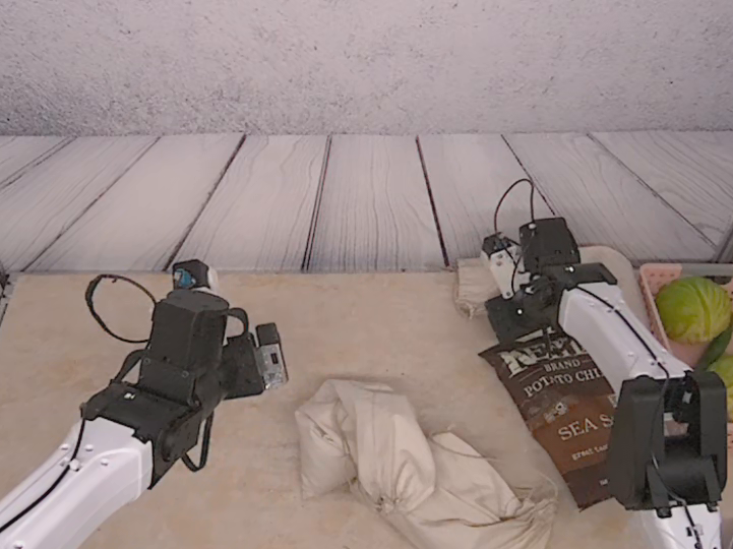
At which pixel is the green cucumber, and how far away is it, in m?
(716, 347), 1.117 m
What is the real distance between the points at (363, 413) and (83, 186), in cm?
56.4
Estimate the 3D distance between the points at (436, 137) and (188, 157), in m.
0.355
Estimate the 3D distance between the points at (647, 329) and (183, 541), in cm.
70.0
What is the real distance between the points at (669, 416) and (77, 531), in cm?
55.6
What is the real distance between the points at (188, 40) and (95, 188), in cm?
28.2
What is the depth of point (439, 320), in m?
1.194
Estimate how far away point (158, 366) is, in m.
0.659
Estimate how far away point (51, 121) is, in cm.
106.8
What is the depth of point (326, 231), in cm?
121.6
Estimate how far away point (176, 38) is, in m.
0.977
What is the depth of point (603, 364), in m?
0.784
